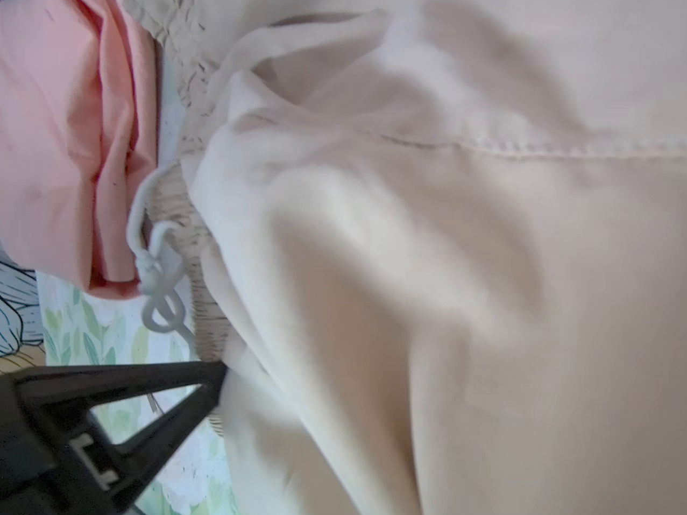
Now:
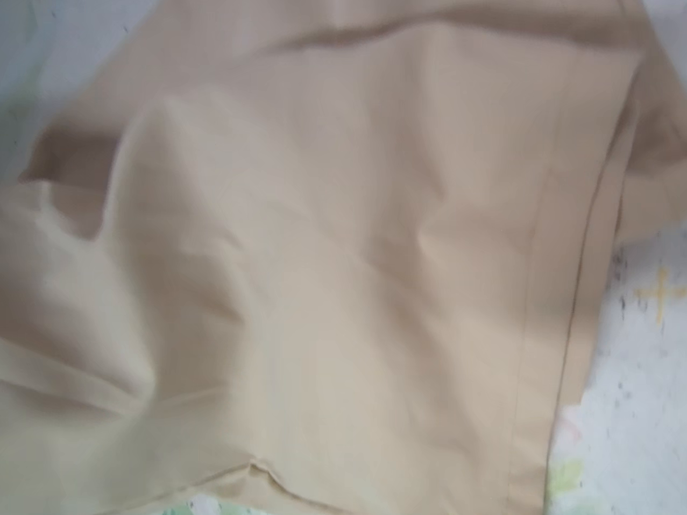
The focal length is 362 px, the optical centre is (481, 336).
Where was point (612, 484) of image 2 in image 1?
out of view
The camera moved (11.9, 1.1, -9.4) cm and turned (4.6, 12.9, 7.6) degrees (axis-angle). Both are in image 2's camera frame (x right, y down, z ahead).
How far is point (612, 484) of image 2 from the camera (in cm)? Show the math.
Same point in image 1: out of view, so can't triangulate
Depth ≈ 20.5 cm
